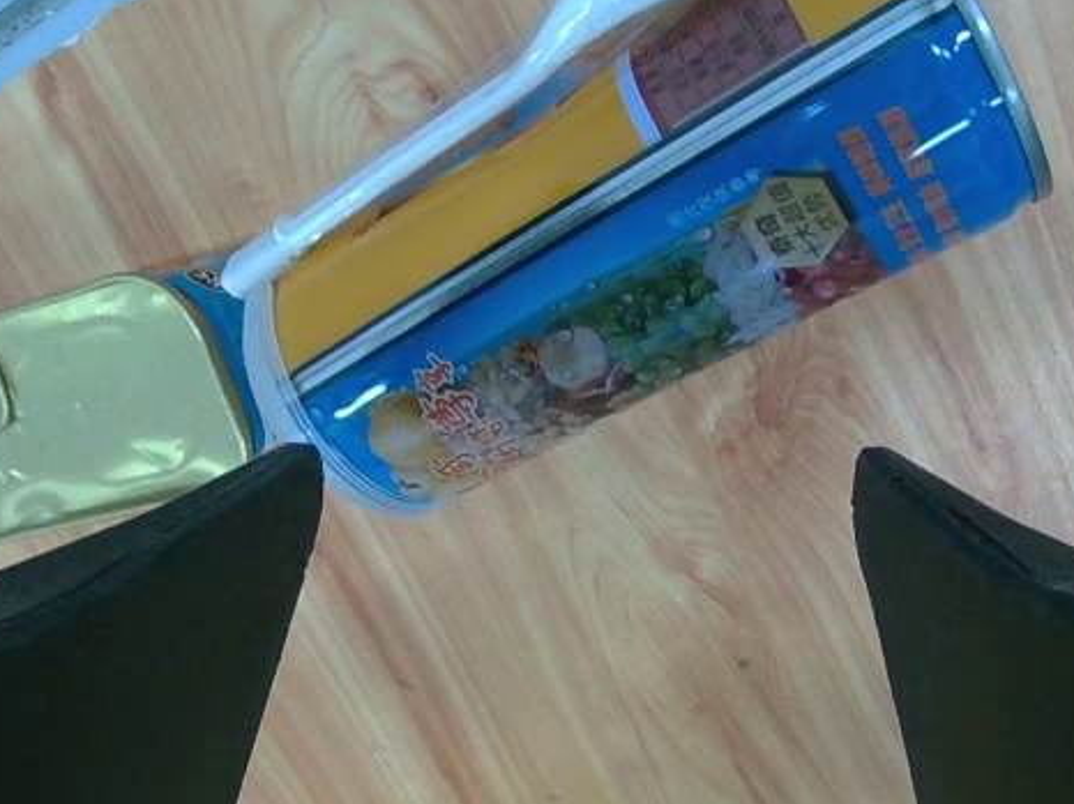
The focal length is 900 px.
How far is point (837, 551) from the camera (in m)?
0.228
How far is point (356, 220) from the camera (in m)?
0.170
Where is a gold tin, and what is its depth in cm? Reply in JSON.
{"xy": [79, 406], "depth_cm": 20.4}
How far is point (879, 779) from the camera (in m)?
0.248
